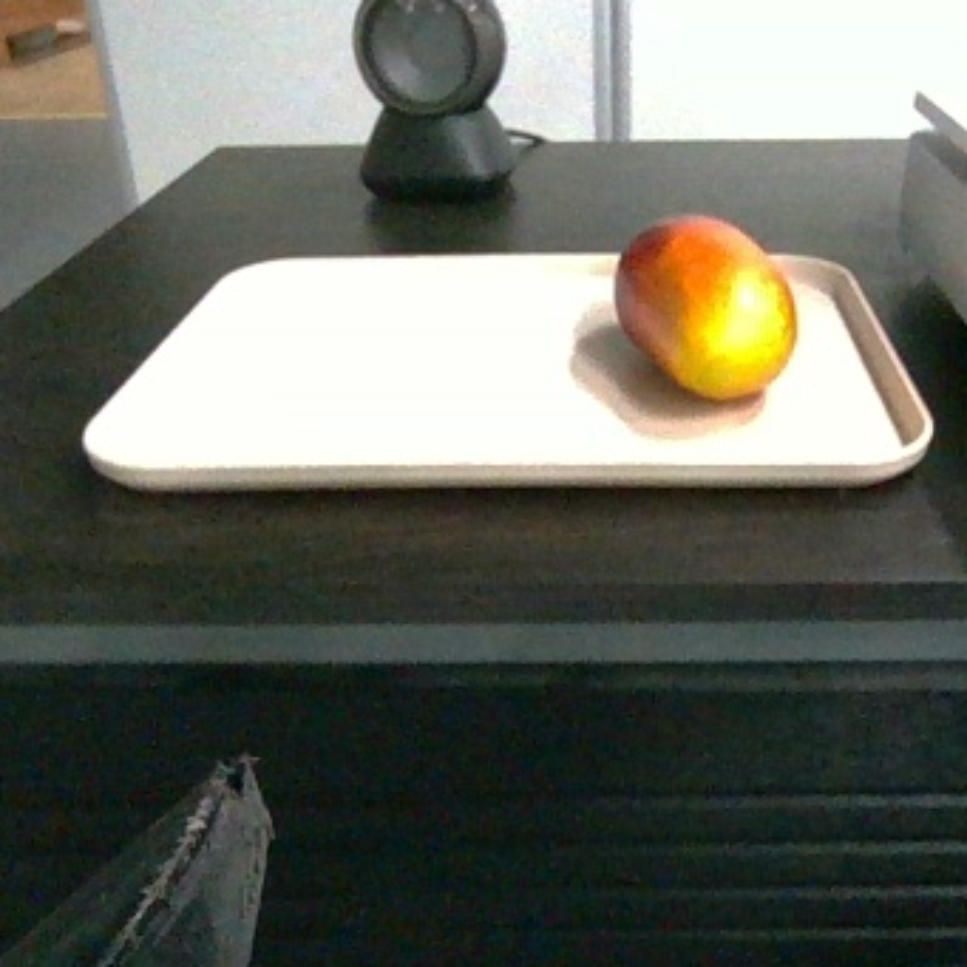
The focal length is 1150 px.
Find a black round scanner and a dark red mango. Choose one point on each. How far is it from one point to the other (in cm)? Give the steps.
Black round scanner: pixel (432, 77), depth ≈ 69.6 cm
Dark red mango: pixel (707, 307), depth ≈ 41.8 cm
Difference across the image ≈ 24.2 cm
Depth difference = 69.6 - 41.8 = 27.8 cm
Distance = √(difference across the image² + depth difference²) = √(24.2² + 27.8²) = 36.9 cm
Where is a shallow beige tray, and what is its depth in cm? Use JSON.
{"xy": [336, 372], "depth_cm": 47.7}
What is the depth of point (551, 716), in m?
0.359
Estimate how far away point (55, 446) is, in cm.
42.9
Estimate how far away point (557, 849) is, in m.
0.379
